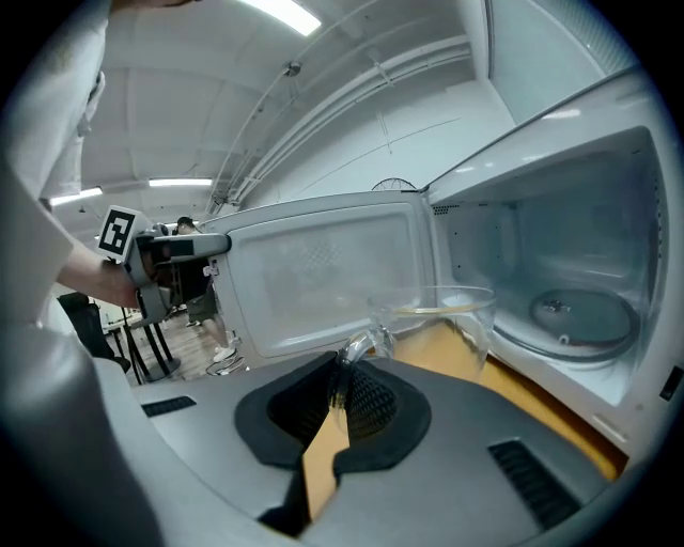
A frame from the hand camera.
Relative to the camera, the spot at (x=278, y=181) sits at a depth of 3080 mm.
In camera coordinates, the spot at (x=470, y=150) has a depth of 1086 mm.
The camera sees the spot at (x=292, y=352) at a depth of 227 mm.
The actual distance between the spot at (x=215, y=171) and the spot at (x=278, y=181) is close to 1596 mm.
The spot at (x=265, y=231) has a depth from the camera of 208 mm.
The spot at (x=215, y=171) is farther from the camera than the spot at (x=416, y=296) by 2544 mm.
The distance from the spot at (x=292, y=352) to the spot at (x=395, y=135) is 2309 mm.
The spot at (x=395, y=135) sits 1542 mm from the camera.
